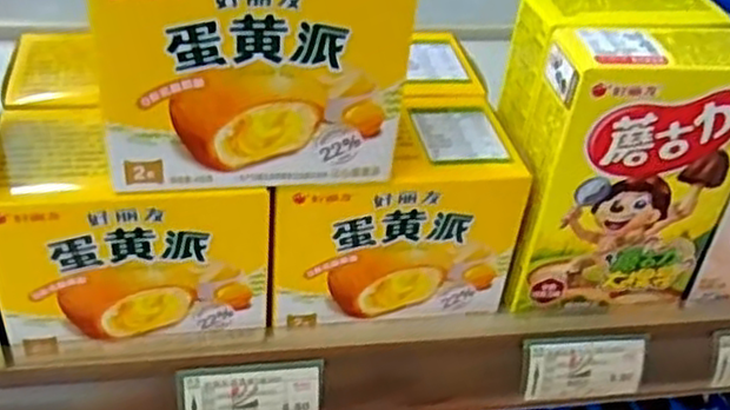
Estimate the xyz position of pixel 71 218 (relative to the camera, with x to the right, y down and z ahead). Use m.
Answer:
(-0.109, 0.005, 0.291)

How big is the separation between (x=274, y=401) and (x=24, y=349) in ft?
0.35

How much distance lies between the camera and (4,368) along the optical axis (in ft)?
1.07

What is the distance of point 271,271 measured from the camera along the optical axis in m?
0.34

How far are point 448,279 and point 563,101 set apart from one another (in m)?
0.10

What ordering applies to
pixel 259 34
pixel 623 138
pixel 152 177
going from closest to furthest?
pixel 259 34 < pixel 152 177 < pixel 623 138

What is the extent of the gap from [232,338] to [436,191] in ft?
0.37

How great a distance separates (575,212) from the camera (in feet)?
1.12

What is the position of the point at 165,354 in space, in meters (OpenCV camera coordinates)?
(-0.086, 0.064, 0.337)

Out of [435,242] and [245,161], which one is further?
[435,242]

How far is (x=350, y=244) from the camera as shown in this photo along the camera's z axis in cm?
32.9

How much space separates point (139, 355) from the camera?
1.097ft

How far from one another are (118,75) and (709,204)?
253 mm

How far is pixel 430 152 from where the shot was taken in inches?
13.02

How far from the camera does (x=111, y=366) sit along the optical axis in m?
0.34

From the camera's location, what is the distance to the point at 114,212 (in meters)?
0.29

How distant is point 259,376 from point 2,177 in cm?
13.4

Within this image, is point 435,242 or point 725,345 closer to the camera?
point 435,242

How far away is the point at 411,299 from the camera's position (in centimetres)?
35.9

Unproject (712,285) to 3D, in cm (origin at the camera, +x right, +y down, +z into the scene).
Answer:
(16.8, 3.9, 38.5)

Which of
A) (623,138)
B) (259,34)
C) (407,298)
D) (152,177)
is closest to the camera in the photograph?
(259,34)

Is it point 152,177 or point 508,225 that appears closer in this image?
point 152,177
